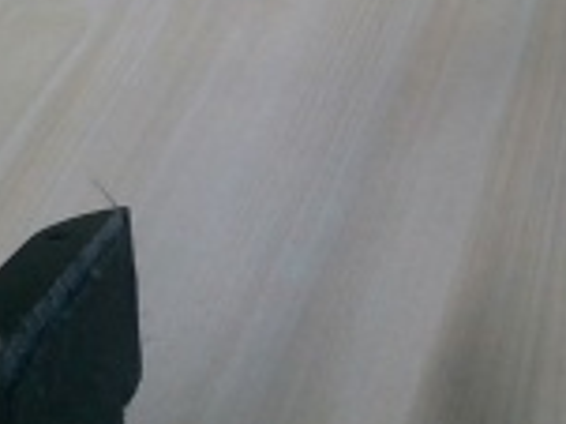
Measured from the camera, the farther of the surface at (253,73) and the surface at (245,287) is the surface at (253,73).
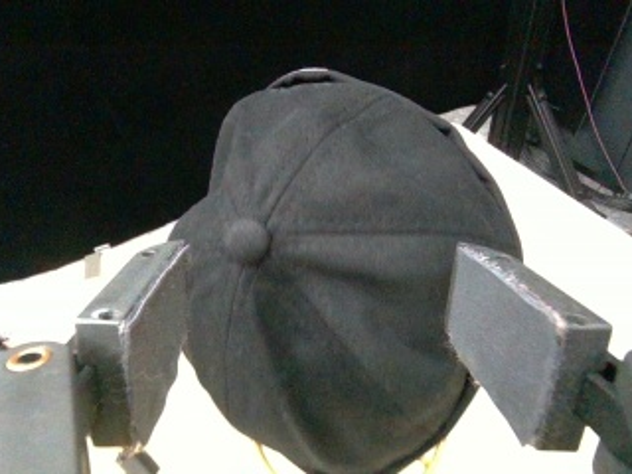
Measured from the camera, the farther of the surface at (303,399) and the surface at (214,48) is the surface at (214,48).
